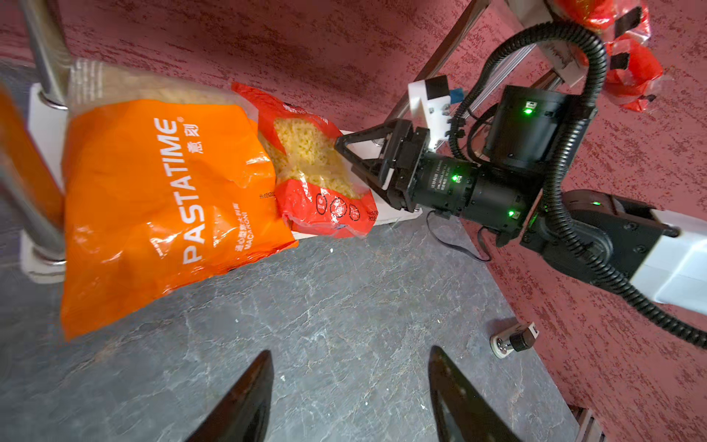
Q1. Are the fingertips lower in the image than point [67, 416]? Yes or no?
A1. No.

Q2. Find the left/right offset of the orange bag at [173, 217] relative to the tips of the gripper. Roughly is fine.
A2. Close to 130 millimeters to the left.

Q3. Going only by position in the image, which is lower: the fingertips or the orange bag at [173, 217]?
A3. The fingertips are lower in the image.

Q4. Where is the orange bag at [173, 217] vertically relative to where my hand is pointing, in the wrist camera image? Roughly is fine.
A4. The orange bag at [173, 217] is 6 millimeters up.

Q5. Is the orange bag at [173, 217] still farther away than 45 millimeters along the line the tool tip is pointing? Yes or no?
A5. Yes

